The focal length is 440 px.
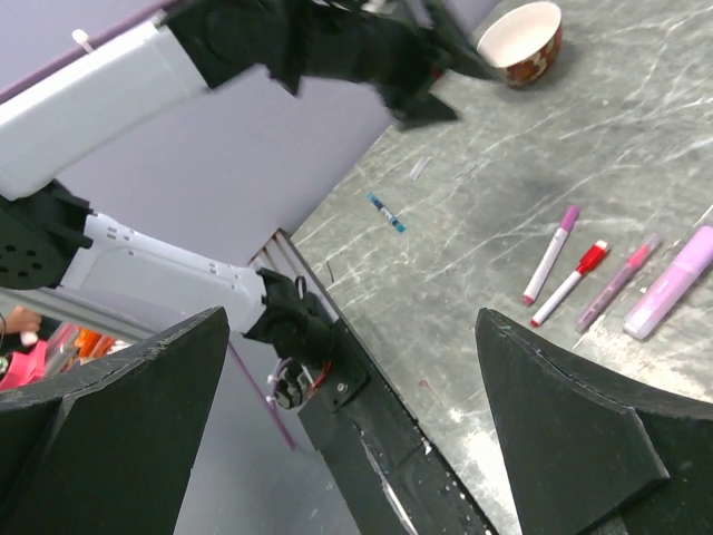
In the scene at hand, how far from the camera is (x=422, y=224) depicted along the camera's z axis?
625 millimetres

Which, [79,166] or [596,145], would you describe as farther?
[79,166]

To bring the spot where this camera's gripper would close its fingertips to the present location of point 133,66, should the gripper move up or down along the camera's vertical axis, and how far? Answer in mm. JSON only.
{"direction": "up", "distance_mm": 158}

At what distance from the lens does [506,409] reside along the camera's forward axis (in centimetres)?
11.6

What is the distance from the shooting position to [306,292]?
27.62 inches

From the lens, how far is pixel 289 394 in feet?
2.02

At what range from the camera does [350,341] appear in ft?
1.96

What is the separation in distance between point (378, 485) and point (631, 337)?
11.78 inches

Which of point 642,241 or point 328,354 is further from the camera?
point 328,354

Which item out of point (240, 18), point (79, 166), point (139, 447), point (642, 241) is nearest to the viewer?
point (139, 447)

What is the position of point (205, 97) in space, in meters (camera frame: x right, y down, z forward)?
(-0.241, -0.254, 0.660)

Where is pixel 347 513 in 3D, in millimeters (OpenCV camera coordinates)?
(-20, 276, 484)

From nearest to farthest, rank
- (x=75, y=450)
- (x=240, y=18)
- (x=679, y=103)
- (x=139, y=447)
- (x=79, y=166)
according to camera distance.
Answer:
(x=75, y=450) → (x=139, y=447) → (x=240, y=18) → (x=679, y=103) → (x=79, y=166)

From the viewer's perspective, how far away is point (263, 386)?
0.67 metres

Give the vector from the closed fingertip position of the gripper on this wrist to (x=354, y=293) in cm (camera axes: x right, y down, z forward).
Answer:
(-0.9, 2.3, 49.4)

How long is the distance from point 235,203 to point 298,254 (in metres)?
0.14

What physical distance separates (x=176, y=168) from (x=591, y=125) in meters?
0.60

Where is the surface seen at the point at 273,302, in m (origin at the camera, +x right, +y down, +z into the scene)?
(-0.105, 0.043, 0.507)

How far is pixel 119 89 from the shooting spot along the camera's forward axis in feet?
1.02

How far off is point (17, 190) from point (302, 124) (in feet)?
1.59

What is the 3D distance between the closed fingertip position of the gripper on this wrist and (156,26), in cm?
27.4

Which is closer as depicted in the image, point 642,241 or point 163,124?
point 642,241

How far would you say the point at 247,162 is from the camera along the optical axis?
29.16 inches

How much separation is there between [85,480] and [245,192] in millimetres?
728

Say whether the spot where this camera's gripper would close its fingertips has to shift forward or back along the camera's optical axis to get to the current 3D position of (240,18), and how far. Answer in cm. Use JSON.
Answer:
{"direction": "forward", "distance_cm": 15.3}

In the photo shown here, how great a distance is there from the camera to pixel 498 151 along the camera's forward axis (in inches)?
23.71

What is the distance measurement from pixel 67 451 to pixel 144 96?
312mm
